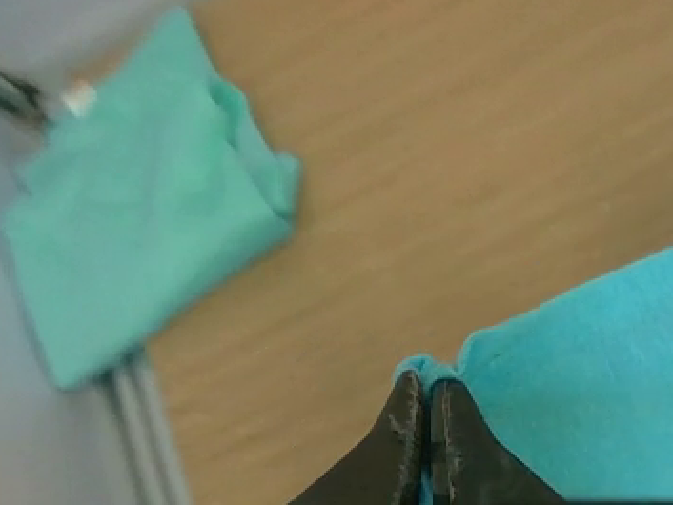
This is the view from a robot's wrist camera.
The turquoise cloth @ [157, 191] has a width of 22.1 cm.
In camera coordinates, the turquoise cloth @ [157, 191] has a depth of 51.1 cm.
